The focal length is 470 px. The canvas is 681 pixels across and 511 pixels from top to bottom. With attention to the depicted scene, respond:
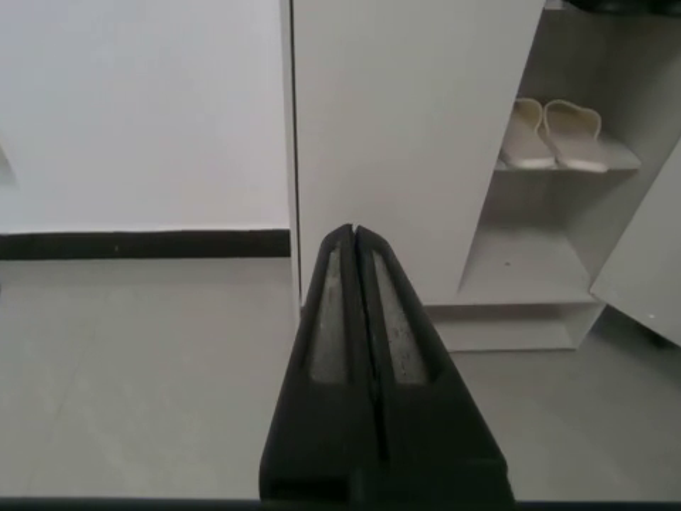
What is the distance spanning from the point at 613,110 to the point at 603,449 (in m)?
0.49

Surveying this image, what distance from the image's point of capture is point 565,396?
743 millimetres

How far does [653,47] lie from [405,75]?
37.6 centimetres

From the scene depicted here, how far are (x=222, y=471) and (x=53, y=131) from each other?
0.59 metres

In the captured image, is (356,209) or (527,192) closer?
(356,209)

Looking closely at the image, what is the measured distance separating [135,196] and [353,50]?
55.4 centimetres

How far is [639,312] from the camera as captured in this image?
664 millimetres

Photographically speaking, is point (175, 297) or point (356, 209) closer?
point (356, 209)

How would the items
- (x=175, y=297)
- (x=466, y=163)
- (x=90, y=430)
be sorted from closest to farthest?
(x=466, y=163), (x=90, y=430), (x=175, y=297)

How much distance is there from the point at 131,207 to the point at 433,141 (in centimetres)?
58.8

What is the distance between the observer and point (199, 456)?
2.090ft

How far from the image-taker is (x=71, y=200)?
32.06 inches

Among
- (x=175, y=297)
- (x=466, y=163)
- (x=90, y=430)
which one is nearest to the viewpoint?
(x=466, y=163)

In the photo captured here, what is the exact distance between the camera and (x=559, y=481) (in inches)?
25.56

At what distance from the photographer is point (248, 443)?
2.147ft

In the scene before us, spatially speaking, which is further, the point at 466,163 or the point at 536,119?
the point at 536,119

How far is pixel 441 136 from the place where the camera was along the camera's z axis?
1.640ft

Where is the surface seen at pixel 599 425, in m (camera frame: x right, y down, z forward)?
(0.387, 0.255, 0.713)

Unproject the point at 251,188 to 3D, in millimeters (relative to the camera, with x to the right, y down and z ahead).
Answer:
(-161, -121, 830)

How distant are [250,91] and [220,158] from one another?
131 millimetres

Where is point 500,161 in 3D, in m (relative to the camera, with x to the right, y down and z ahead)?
(0.207, -0.123, 0.621)

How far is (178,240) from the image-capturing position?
2.902 feet

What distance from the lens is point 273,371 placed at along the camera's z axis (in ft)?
2.43
